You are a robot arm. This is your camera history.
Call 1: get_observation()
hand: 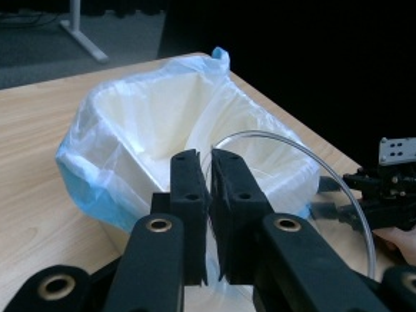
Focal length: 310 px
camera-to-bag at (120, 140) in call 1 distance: 22.4 centimetres.
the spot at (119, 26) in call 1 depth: 220.7 centimetres.
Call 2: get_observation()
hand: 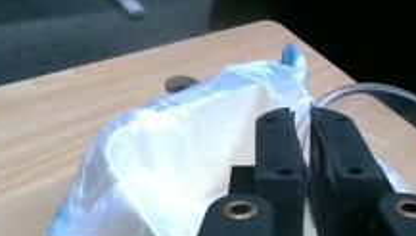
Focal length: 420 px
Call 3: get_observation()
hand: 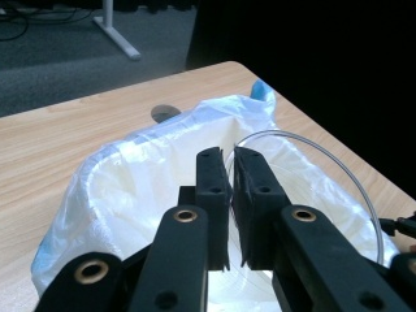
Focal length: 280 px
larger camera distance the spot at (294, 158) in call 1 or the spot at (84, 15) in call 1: The spot at (84, 15) in call 1.
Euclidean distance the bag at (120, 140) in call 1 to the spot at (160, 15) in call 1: 269.0 centimetres.
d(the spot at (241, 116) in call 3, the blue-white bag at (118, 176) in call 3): 11.1 centimetres.
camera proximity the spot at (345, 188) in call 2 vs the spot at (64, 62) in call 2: The spot at (345, 188) in call 2.
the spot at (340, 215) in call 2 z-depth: 7.8 centimetres.
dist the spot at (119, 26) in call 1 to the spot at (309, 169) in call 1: 227.6 centimetres.
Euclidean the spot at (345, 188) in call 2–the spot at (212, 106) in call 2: 21.6 centimetres.
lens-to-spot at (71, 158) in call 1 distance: 22.1 centimetres.
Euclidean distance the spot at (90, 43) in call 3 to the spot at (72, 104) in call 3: 151.0 centimetres.
